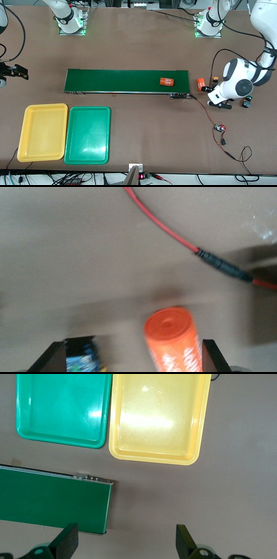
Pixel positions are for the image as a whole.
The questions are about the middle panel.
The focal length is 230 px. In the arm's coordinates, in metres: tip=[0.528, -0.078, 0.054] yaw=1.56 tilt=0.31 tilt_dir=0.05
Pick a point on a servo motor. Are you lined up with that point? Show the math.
Servo motor: pixel (83, 368)
Spot straight below the gripper: (137, 296)
Offset right in the image ≈ -0.053 m
Offset up in the image ≈ -0.062 m
Image right, in the arm's axes = (cos(yaw), sin(yaw)) = (cos(1.56), sin(1.56)) = (0.011, 1.000)
Image up, in the arm's axes = (-sin(yaw), cos(yaw)) = (-1.000, 0.011)
Move = offset right · image right + offset up · image up = -0.053 · (0.011, 1.000) + (-0.062) · (-1.000, 0.011) = (0.061, -0.054) m
New position = tip + move = (0.528, -0.078) + (0.061, -0.054) = (0.589, -0.132) m
Distance to move = √(0.061² + (-0.054)²) = 0.081 m
Lined up (within 0.02 m)? 0.081 ≥ 0.02, so no
